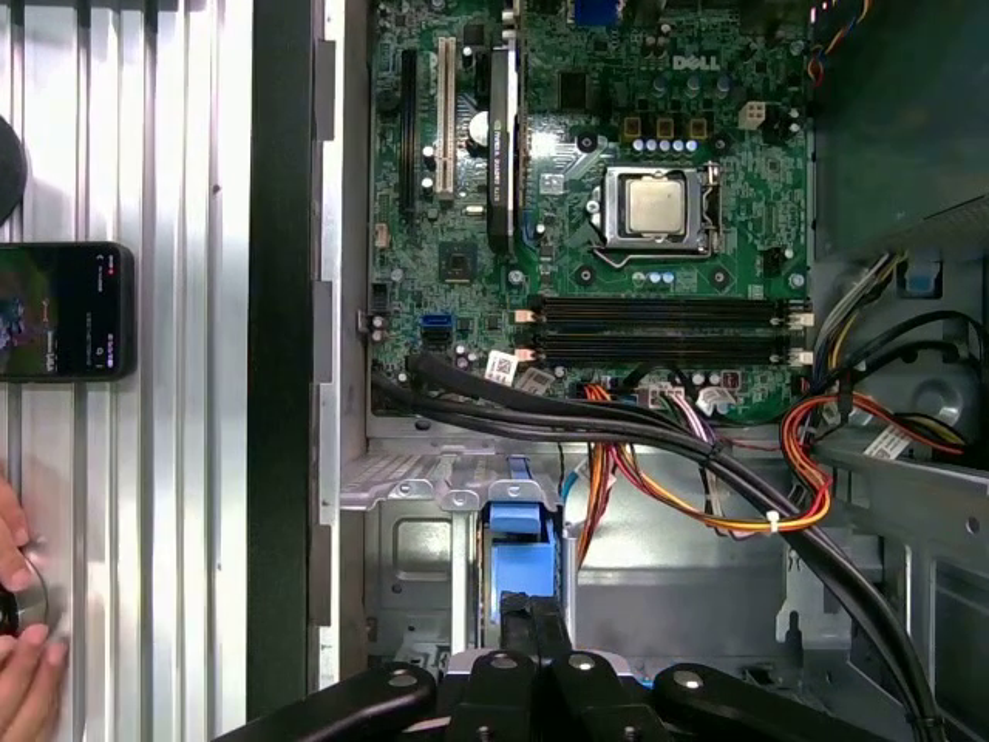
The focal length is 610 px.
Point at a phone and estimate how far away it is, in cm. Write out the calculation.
Location: (62, 309)
Edges: (68, 241), (68, 381)
Size in pixels = 381 - 241 = 140 px
Real size: about 8.0 cm
Depth = focal length * real size / size in pixels = 610 * 8.0 / 140 = 34.9 cm
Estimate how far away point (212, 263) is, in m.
0.36
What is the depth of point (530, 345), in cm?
32.9
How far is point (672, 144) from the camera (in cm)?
33.6
